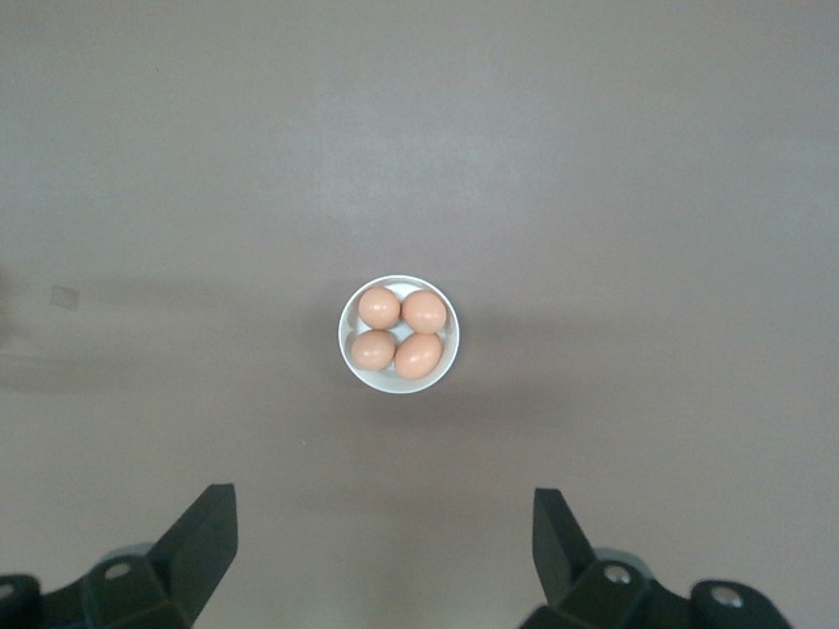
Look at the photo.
Determine the vector, in centimetres, from the camera's origin to the orange-brown egg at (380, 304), with components along x right, y down, z forward.
(-4.0, -1.1, 49.1)
